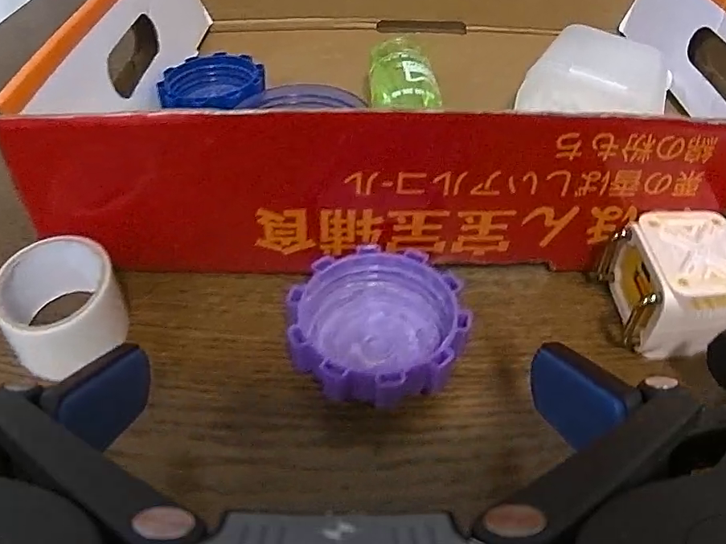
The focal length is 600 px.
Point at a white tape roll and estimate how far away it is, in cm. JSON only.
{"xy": [54, 268], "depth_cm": 20.0}
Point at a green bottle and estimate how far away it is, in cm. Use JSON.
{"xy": [402, 79], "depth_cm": 26.3}
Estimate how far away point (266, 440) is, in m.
0.167
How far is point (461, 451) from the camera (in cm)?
16.2
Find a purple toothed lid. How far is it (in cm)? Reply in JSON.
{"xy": [379, 326], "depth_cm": 17.6}
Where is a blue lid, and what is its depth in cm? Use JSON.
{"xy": [219, 79], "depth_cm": 29.7}
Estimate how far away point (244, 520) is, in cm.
5.9
